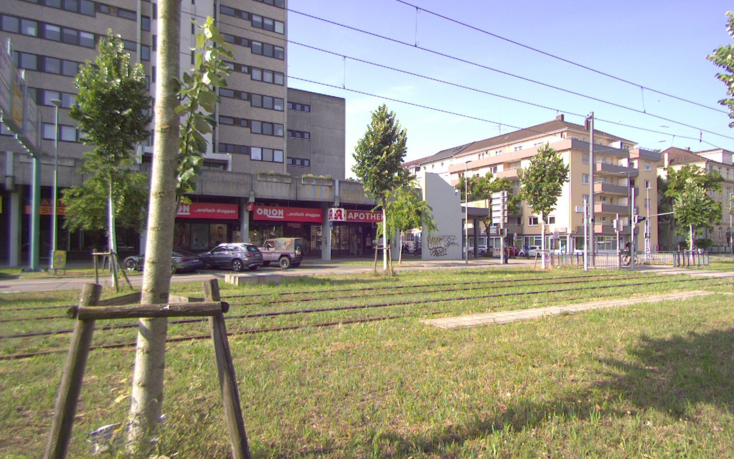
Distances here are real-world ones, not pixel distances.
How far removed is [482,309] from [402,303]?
1.84 meters

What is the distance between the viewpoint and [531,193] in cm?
2333

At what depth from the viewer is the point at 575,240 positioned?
62.6 metres

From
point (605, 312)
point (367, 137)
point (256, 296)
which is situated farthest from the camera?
point (367, 137)

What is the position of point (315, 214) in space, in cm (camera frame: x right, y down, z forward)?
(-446, -122, 3742)

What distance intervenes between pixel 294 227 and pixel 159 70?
40512 mm

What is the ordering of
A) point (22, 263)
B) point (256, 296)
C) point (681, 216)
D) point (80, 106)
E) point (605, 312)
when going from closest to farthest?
point (605, 312), point (256, 296), point (80, 106), point (22, 263), point (681, 216)

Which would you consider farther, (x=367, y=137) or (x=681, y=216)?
(x=681, y=216)

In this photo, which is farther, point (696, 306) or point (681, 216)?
point (681, 216)

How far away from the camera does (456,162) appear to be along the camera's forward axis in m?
76.9

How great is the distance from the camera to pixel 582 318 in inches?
295

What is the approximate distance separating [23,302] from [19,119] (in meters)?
11.0

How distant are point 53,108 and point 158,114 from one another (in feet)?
147

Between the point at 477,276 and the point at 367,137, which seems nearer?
the point at 477,276

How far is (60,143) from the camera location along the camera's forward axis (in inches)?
1491

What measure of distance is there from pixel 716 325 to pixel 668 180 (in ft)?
233

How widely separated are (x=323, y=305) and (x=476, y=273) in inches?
406

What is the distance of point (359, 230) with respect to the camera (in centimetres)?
4659

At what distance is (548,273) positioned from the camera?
18.3 metres

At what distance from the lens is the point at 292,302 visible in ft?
31.2

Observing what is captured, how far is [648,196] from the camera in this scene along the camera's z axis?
66.6 meters

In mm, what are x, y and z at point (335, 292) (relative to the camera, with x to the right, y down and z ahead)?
(-816, 1591, 11376)

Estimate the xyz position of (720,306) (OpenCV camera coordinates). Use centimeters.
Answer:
(732, 153, 886)
